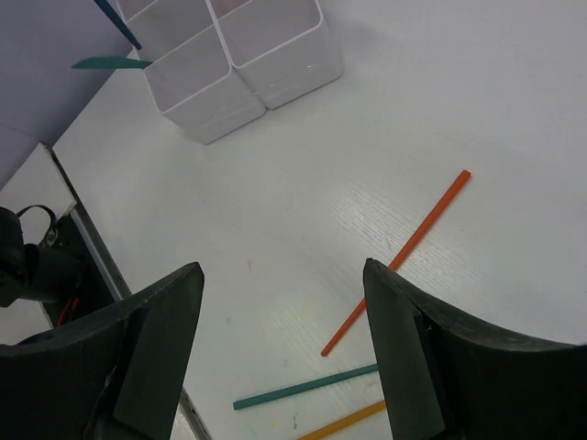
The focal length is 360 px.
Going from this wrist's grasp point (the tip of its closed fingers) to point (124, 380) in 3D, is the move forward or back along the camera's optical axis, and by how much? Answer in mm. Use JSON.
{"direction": "back", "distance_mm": 67}

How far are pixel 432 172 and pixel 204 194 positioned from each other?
239 mm

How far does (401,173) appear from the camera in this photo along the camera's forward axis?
31.3cm

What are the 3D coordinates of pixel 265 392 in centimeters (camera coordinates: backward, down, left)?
(-30.2, 14.3, 2.5)

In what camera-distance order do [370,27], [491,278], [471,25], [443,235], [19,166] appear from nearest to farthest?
[491,278] → [443,235] → [471,25] → [370,27] → [19,166]

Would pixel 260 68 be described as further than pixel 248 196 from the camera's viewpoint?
No

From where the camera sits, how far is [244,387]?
1.022 ft

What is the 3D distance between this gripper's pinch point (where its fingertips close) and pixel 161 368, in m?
0.061

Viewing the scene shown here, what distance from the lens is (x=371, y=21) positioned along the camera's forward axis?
1.249ft

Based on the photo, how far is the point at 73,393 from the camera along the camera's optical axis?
6.4 cm

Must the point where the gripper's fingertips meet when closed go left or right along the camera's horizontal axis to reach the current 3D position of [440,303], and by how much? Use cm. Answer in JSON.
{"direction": "right", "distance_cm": 4.4}

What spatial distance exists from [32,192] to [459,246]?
1.982 ft

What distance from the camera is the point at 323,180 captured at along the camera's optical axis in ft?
1.127

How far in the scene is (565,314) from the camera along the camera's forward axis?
23.3 cm

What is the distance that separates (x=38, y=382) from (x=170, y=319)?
5.5cm

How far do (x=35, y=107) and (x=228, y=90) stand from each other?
41.2 centimetres

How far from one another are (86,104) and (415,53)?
541mm

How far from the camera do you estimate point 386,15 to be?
0.375m

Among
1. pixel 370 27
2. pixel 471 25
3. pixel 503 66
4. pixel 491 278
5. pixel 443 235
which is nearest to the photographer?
pixel 491 278

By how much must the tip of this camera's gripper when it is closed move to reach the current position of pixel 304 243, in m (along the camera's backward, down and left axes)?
(-0.182, 0.000, -0.014)

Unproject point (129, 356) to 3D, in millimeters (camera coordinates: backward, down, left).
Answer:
(-85, 31, 39)

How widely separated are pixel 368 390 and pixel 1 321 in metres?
0.510

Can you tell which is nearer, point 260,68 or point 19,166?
point 260,68

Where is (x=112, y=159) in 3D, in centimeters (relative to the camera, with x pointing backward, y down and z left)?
(-49.9, -8.8, 25.3)

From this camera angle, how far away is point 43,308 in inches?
17.99

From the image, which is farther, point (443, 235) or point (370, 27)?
point (370, 27)

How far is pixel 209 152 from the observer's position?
1.381 ft
